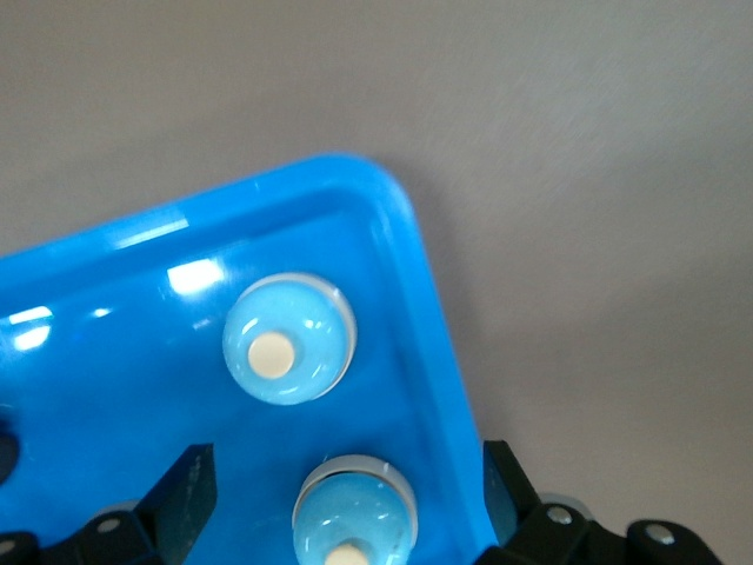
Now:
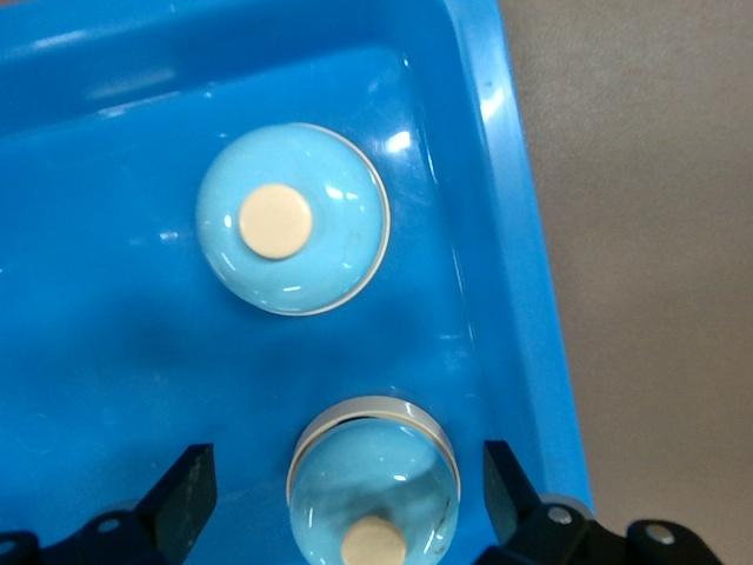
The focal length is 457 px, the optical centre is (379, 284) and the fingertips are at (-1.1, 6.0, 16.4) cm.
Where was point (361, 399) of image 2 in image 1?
[345, 457]
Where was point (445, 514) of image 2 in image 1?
[398, 542]
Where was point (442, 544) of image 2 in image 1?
[398, 563]
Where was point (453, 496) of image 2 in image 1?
[407, 528]
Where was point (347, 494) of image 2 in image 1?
[331, 528]
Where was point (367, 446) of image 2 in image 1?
[347, 493]
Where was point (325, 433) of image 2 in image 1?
[318, 483]
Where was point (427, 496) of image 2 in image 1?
[386, 529]
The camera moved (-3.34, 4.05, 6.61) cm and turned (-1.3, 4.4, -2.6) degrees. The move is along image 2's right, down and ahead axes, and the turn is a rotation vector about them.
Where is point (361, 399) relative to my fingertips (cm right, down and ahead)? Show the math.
In image 1: (345, 457)
Lens distortion: small
Without the rotation = (345, 457) rotated by (1.3, -4.4, 2.6) degrees = (302, 444)
Disparity in x = 302 − 361 = -59 px
Pixels from centre = 302 − 379 = -77 px
Depth = (focal length × move right − pixels from centre × move ahead) ÷ disparity = (457 × (-3.34) − (-77) × 6.61) ÷ (-59) = (-1526.38 − (-508.97)) ÷ (-59) = -1017.41 ÷ (-59) = 17.2 cm
Right of the camera = (x − centre x) × depth ÷ focal length = (361 − 379) × 17.2 ÷ 457 = -0.7 cm
Down from the camera = (y − centre y) × depth ÷ focal length = (399 − 284) × 17.2 ÷ 457 = 4.3 cm
Offset = (right, down, depth) − fingertips = (-0.7, 4.3, 17.2) − (-1.1, 6.0, 16.4) = (0.4, -1.7, 0.8) cm
Would the fingertips close on that exact spot? maybe
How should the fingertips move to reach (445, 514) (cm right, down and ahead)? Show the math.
In image 1: (398, 542)
Lens distortion: small
Without the rotation = (398, 542) rotated by (1.3, -4.4, 2.6) degrees = (352, 528)
Disparity in x = 352 − 445 = -93 px
Pixels from centre = 352 − 379 = -27 px
Depth = (focal length × move right − pixels from centre × move ahead) ÷ disparity = (457 × (-3.34) − (-27) × 6.61) ÷ (-93) = (-1526.38 − (-178.47)) ÷ (-93) = -1347.91 ÷ (-93) = 14.5 cm
Right of the camera = (x − centre x) × depth ÷ focal length = (445 − 379) × 14.5 ÷ 457 = 2.1 cm
Down from the camera = (y − centre y) × depth ÷ focal length = (514 − 284) × 14.5 ÷ 457 = 7.3 cm
Offset = (right, down, depth) − fingertips = (2.1, 7.3, 14.5) − (-1.1, 6.0, 16.4) = (3.2, 1.3, -1.9) cm
Would the fingertips close on that exact spot? maybe
